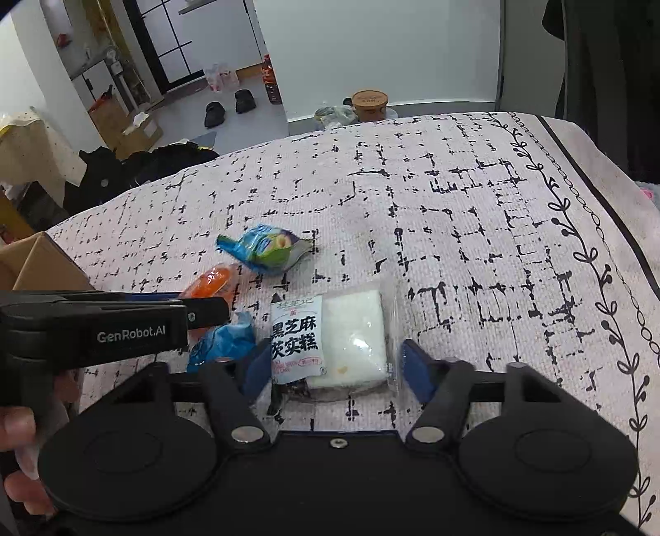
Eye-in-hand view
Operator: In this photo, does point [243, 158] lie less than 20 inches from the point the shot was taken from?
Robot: yes
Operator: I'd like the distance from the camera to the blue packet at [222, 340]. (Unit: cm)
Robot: 15.0
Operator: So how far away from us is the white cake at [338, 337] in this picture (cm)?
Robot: 14.4
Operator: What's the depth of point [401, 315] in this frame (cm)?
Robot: 16.2
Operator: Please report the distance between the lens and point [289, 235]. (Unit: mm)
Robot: 189
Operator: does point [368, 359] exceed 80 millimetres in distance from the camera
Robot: yes
